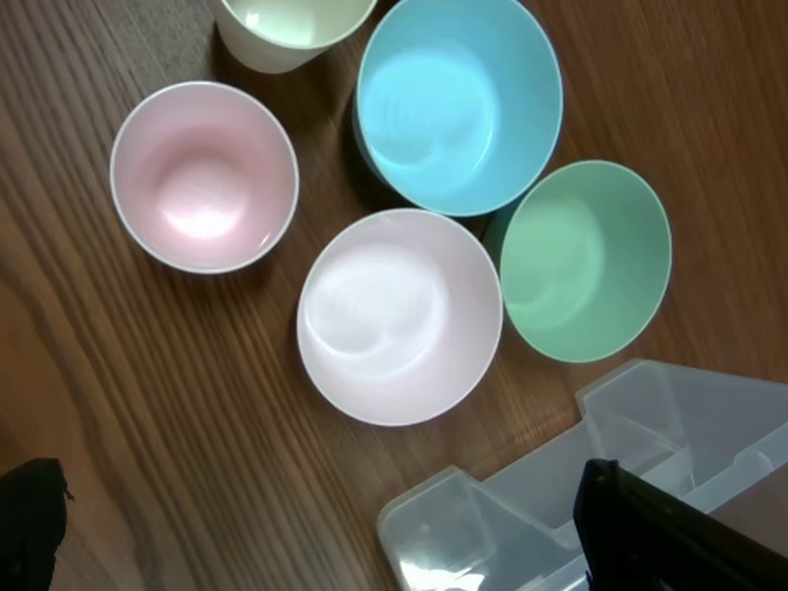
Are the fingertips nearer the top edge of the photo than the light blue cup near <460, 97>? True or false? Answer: False.
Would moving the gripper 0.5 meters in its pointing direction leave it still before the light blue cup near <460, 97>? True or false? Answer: False.
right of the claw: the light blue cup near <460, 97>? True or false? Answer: True.
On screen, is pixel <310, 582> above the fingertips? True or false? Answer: False.
